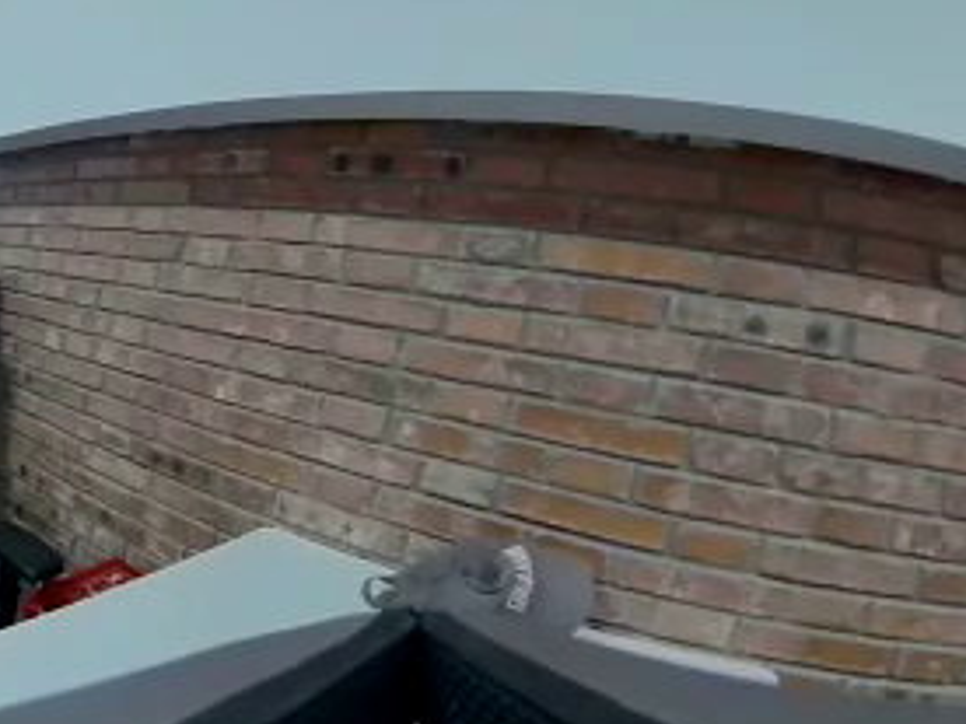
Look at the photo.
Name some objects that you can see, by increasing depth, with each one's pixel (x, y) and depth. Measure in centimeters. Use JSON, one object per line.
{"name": "gray object", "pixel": [474, 578], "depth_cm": 62.4}
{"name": "red bag", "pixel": [96, 578], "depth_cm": 92.6}

